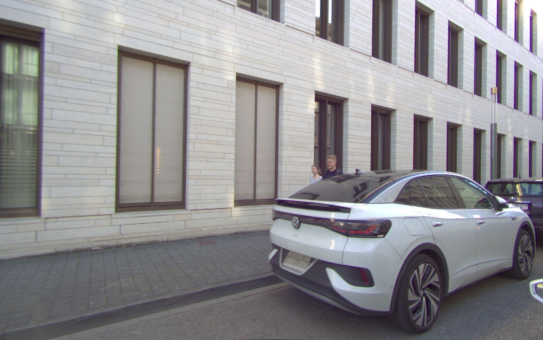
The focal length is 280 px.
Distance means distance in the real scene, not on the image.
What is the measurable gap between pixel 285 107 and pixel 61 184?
4987 millimetres

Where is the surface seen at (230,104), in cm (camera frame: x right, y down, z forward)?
(-99, -149, 639)

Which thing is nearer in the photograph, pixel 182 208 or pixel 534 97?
pixel 182 208

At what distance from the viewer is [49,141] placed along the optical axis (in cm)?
462

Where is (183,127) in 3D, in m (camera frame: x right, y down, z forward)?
(-1.94, -0.93, 5.98)

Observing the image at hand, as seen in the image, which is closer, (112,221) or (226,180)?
(112,221)

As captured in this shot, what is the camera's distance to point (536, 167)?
59.0 ft

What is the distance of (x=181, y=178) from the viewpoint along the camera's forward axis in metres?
6.02

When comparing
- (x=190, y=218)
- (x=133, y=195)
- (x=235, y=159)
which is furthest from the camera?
(x=235, y=159)

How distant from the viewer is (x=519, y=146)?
16.4 m

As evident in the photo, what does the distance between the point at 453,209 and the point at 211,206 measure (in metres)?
4.52

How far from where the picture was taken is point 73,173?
481 centimetres

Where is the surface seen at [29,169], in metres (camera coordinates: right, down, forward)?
(-4.28, -0.04, 4.89)

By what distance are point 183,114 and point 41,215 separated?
3039mm

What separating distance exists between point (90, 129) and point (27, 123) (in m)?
1.14

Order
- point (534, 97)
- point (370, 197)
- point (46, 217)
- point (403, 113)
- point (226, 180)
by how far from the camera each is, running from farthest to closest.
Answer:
point (534, 97) → point (403, 113) → point (226, 180) → point (46, 217) → point (370, 197)

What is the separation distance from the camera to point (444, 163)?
12204 millimetres

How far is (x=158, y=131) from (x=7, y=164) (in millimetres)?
2511

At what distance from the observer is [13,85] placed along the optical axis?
4856mm

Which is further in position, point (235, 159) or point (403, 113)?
point (403, 113)

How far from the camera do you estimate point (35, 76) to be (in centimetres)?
469

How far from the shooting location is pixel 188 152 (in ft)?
19.3

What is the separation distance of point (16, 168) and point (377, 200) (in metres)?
6.02
